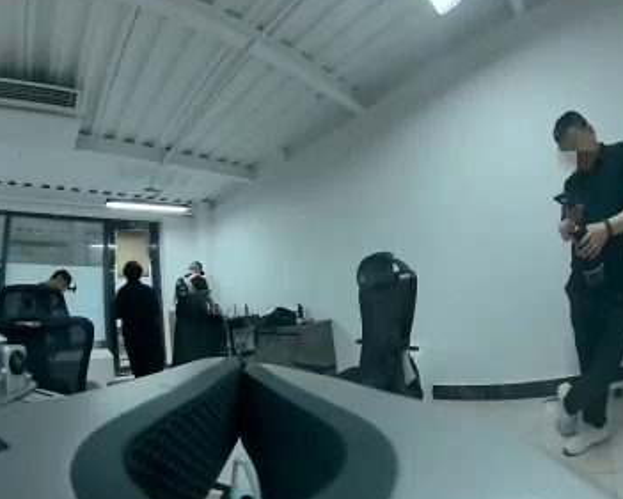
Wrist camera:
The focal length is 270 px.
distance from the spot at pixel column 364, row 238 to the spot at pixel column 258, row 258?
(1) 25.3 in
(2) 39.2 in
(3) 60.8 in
(3)
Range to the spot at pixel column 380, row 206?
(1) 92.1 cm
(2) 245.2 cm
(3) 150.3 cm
(2)
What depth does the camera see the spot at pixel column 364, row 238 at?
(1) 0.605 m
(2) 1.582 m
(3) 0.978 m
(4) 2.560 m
(4)
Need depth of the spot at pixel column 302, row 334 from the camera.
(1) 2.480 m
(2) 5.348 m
(1)
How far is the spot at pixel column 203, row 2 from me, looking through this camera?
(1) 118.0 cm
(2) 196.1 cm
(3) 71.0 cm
(1)
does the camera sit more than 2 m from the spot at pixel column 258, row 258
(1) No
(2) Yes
(2)
